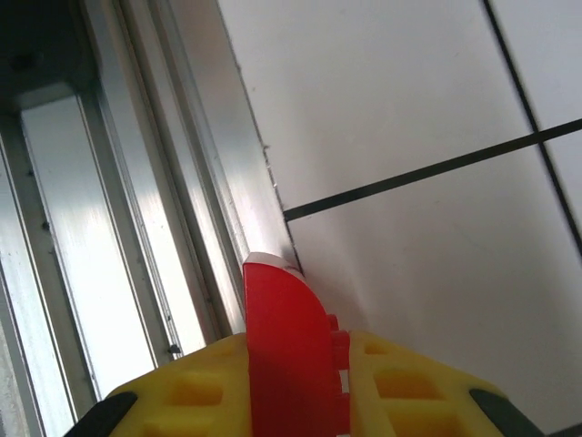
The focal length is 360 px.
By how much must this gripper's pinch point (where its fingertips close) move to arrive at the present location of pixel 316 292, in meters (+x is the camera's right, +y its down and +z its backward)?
(0.007, -0.010, -0.030)

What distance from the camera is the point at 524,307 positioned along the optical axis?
0.124 m

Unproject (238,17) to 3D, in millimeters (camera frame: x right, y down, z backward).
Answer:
(-19, -75, -132)

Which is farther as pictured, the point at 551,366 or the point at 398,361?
the point at 551,366

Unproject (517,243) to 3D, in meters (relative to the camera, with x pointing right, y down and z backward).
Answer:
(0.081, 0.008, -0.126)

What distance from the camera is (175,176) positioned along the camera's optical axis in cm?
12.8

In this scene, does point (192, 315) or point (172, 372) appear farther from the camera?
point (192, 315)

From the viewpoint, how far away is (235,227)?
0.126m

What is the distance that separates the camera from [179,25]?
13.1 centimetres

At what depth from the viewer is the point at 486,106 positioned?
13.1 cm

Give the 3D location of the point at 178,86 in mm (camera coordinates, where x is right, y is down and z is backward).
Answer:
(-40, -49, -129)

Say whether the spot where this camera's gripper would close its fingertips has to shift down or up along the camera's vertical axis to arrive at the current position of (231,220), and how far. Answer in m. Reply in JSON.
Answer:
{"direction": "up", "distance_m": 0.035}

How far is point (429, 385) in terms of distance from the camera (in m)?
0.063

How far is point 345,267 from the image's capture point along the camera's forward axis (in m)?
0.124

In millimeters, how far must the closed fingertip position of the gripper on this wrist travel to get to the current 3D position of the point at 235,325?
38

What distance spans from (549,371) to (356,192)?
0.091 m

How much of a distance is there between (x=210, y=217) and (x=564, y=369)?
0.133 meters

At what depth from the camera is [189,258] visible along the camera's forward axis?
0.125m

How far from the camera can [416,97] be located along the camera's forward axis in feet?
0.429

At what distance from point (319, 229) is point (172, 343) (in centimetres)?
6.4

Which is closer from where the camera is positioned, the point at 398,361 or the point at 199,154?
the point at 398,361

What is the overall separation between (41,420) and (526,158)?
189 mm

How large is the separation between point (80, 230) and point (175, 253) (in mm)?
34

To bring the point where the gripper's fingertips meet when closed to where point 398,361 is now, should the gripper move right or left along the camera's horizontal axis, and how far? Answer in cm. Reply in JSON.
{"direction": "right", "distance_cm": 2.0}

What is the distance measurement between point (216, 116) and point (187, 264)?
0.053 m
